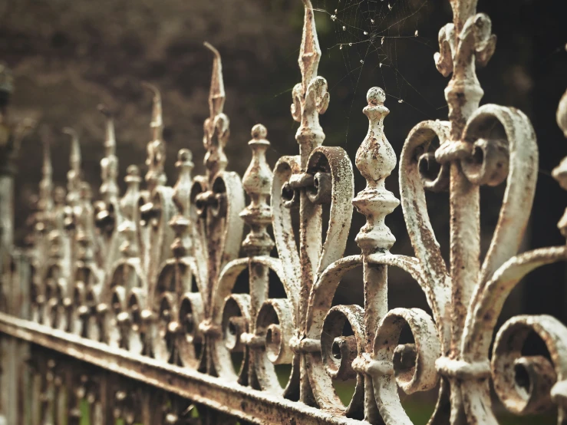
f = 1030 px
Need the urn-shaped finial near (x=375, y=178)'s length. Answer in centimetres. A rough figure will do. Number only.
13
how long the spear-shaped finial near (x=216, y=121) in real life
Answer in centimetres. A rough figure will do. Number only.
13
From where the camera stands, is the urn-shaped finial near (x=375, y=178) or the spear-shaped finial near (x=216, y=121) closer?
urn-shaped finial
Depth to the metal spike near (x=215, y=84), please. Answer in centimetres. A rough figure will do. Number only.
108
